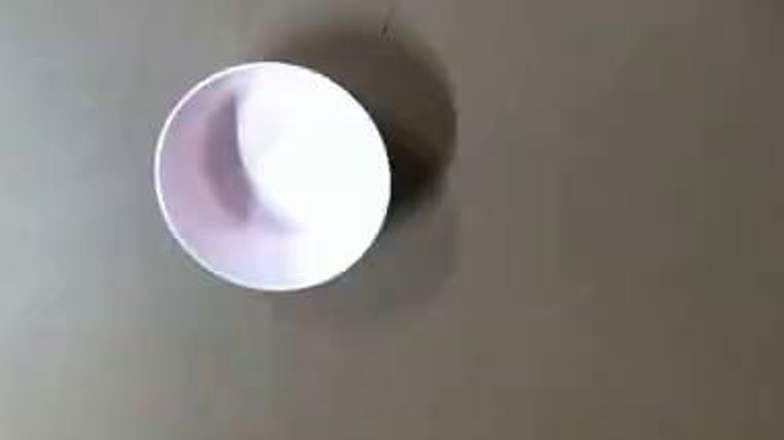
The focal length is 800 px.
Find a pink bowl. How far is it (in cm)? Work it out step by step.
Location: (268, 159)
Opposite edges: (188, 93), (356, 260)
Apparent span = √((356 − 188)² + (260 − 93)²) = 237 px
Real span ≈ 13.0 cm
Depth = focal length × real span ÷ apparent span = 800 × 13.0 ÷ 237 = 43.9 cm
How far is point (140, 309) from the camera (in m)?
0.496
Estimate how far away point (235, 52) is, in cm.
45.3
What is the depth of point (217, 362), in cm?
50.4
